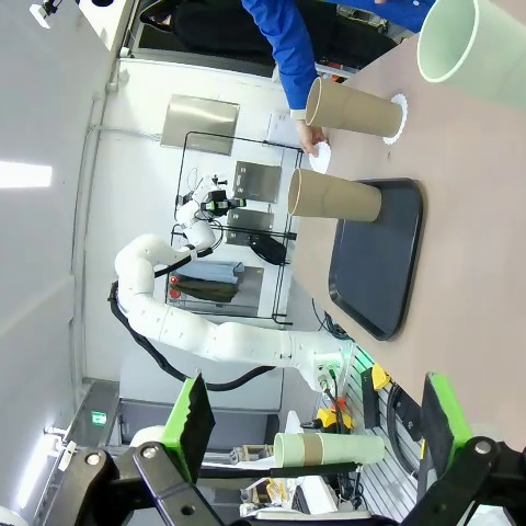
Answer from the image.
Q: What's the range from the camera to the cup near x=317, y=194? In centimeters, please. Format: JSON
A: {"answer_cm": 65.8}
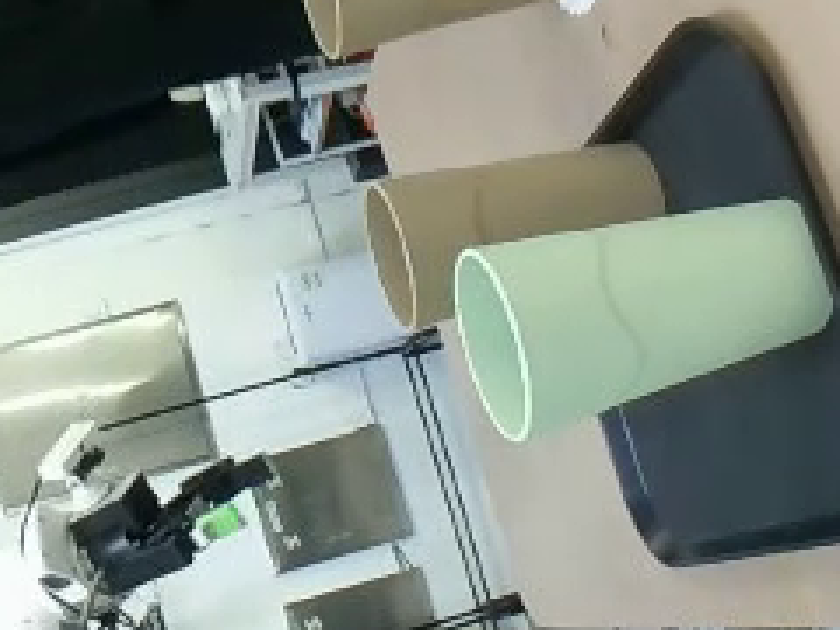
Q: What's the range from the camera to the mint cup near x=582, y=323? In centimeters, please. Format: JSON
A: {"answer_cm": 51.1}
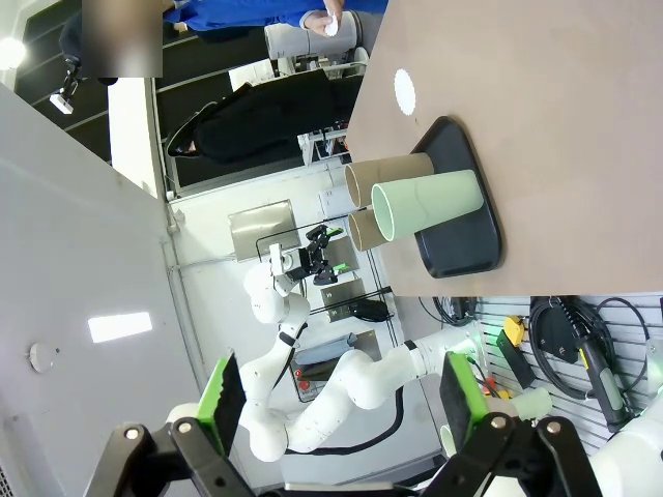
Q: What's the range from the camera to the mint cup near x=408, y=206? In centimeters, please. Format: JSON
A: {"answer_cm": 51.0}
